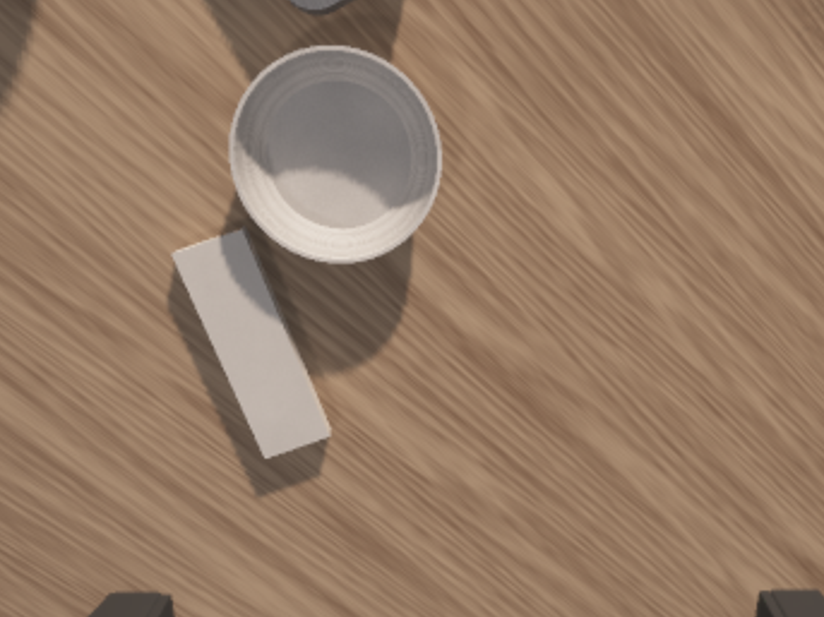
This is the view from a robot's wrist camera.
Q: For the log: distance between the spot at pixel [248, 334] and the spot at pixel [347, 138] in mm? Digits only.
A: 72
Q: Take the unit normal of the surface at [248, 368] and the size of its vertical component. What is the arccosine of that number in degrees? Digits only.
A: 0
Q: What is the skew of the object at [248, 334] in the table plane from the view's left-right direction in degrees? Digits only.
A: 71
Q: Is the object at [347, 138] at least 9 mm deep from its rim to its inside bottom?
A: Yep.
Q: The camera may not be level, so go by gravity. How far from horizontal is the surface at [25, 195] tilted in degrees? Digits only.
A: 0
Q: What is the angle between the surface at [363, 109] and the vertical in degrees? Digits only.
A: 90
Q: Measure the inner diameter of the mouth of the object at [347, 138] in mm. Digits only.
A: 61
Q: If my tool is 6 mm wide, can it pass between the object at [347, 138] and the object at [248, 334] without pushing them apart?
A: Yep.
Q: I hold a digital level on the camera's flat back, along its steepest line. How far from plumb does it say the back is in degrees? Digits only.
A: 78
